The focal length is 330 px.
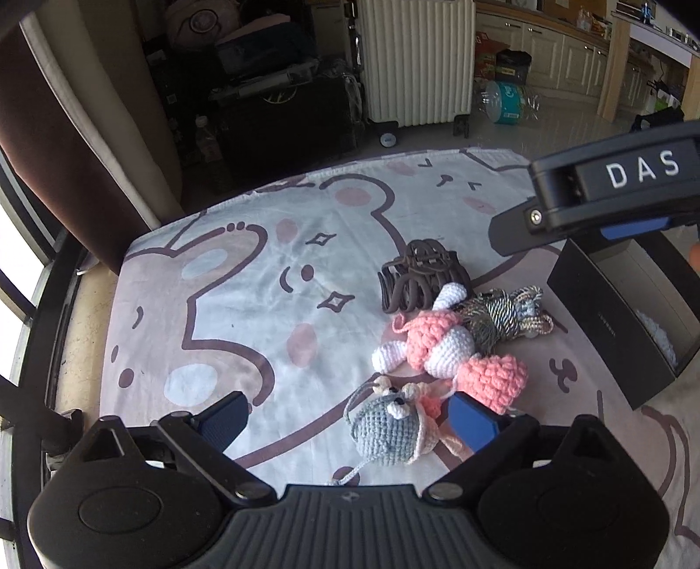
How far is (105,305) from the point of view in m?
0.452

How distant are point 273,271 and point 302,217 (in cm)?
9.9

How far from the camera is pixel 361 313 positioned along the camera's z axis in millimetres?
312

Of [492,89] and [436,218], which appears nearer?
[436,218]

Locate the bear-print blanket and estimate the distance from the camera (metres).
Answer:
[245, 307], 0.333 metres

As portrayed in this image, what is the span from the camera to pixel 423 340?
23.7 cm

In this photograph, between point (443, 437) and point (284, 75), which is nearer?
point (443, 437)

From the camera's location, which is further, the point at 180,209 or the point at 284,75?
the point at 284,75

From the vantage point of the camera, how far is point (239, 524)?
49 mm

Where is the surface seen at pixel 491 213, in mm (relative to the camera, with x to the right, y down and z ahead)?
(191, -141, 389)

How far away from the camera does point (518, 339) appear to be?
279 mm

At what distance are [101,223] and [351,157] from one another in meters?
0.666

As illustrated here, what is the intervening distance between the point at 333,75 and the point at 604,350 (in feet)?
2.842

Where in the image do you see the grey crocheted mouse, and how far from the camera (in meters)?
(387, 431), 0.201 meters

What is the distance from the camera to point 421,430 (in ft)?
0.665

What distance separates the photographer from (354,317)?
310 mm

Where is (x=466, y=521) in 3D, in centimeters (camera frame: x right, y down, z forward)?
(2.2, 3.8, 5.0)

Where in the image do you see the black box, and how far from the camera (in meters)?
(604, 324), 0.243 meters

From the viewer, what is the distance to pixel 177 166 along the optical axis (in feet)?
2.246

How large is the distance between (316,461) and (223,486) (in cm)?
19.0
